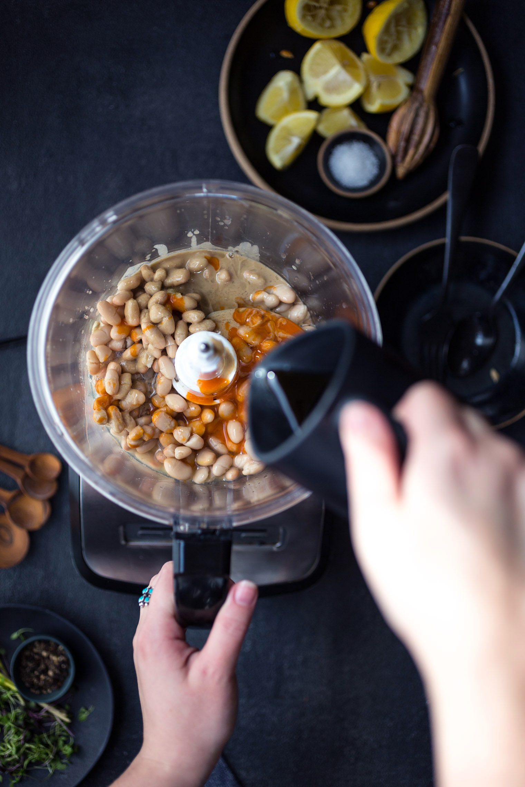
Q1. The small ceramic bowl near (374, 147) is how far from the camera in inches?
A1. 23.1 inches

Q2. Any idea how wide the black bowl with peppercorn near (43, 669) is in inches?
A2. 2.1 inches

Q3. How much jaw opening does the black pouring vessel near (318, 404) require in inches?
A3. 2.8 inches

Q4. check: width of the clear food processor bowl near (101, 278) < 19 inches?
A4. Yes

